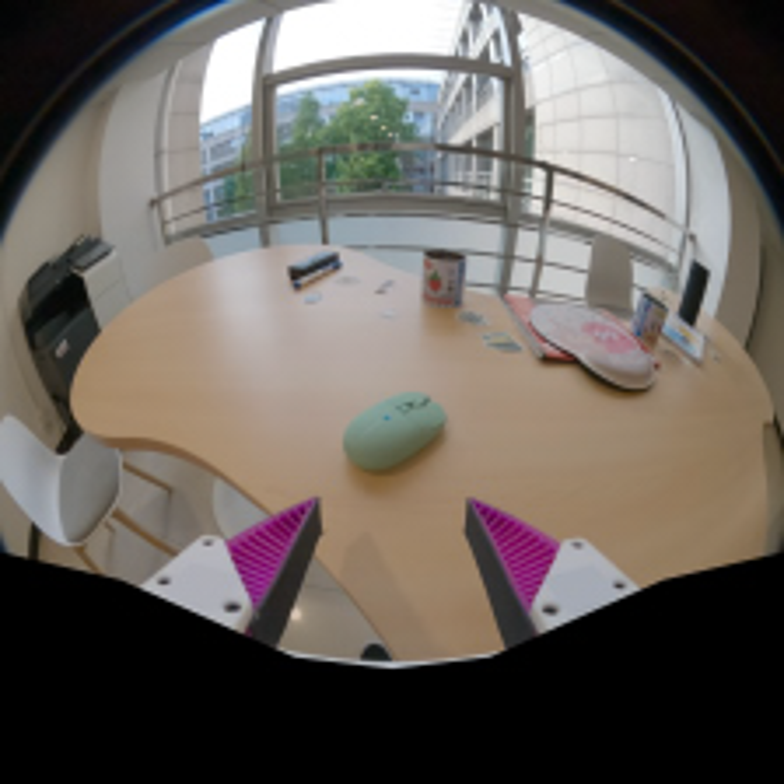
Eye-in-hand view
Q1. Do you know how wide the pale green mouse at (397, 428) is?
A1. 5.1 centimetres, roughly.

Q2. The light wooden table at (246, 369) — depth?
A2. Its depth is about 36.7 centimetres.

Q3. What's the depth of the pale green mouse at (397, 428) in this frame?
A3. Roughly 25.5 centimetres from the viewpoint.

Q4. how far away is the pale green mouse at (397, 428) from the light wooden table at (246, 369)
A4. Roughly 23.2 centimetres.

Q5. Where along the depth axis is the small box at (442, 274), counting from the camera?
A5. Depth: 45.2 centimetres.

